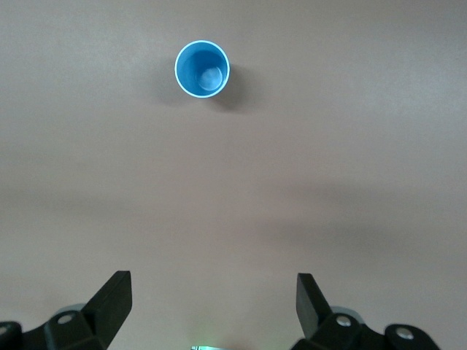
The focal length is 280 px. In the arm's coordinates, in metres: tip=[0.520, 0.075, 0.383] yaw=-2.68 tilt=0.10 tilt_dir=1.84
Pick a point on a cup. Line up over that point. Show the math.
Cup: pixel (201, 62)
Spot straight below the gripper: (231, 165)
Offset right in the picture ≈ -0.048 m
Offset up in the picture ≈ 0.182 m
Picture right, in the arm's axes = (cos(yaw), sin(yaw)) = (cos(-2.68), sin(-2.68)) = (-0.895, -0.445)
Picture up, in the arm's axes = (-sin(yaw), cos(yaw)) = (0.445, -0.895)
Move = offset right × picture right + offset up × picture up = -0.048 × (-0.895, -0.445) + 0.182 × (0.445, -0.895) = (0.124, -0.142) m
New position = tip + move = (0.520, 0.075) + (0.124, -0.142) = (0.644, -0.067) m
Length of the move = √(0.124² + (-0.142)²) = 0.189 m
Already lined up (within 0.02 m)? 0.189 ≥ 0.02, so no
